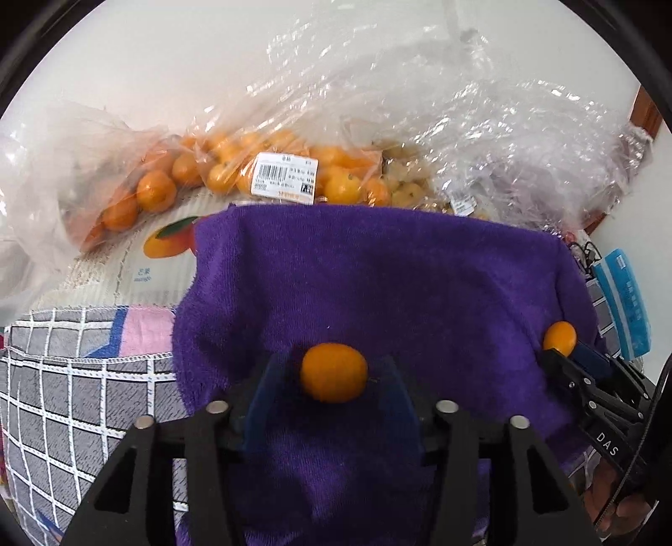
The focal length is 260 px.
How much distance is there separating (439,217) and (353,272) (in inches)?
3.13

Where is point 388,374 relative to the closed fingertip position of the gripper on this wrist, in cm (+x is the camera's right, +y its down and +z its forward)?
(2.4, 0.0, -2.9)

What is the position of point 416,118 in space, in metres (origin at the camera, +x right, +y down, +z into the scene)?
(0.075, -0.154, 0.183)

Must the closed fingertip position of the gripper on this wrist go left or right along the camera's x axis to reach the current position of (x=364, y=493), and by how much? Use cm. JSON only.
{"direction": "right", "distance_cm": 1.8}

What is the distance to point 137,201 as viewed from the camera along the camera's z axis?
17.2 centimetres

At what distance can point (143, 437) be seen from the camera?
54 millimetres

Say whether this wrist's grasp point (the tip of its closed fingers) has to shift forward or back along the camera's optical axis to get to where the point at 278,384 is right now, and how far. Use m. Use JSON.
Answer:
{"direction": "back", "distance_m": 0.030}

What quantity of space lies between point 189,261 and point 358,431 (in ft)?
0.534

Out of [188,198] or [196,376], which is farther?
[188,198]

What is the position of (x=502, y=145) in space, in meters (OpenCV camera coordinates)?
(0.148, -0.126, 0.161)

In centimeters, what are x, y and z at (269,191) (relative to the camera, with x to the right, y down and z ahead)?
(-4.9, -8.0, 19.2)

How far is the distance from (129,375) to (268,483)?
10.9cm

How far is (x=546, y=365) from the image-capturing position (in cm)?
15.1

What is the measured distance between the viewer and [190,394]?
9.5 centimetres

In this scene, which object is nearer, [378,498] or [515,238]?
[378,498]

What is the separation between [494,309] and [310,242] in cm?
15.4

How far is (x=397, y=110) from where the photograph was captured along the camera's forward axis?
179 mm

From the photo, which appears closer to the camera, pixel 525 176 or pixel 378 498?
pixel 378 498

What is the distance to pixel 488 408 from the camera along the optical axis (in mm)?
139

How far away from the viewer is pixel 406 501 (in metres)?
0.105

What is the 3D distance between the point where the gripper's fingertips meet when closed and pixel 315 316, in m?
0.034

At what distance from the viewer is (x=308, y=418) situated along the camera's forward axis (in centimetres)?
12.6

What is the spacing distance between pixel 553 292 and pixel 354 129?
0.258 meters

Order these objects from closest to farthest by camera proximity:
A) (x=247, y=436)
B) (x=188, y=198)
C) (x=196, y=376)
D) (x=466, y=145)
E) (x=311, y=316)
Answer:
1. (x=247, y=436)
2. (x=196, y=376)
3. (x=311, y=316)
4. (x=466, y=145)
5. (x=188, y=198)

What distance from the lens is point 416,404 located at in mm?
77

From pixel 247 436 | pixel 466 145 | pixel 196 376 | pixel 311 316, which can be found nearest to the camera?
pixel 247 436

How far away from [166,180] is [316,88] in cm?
15.2
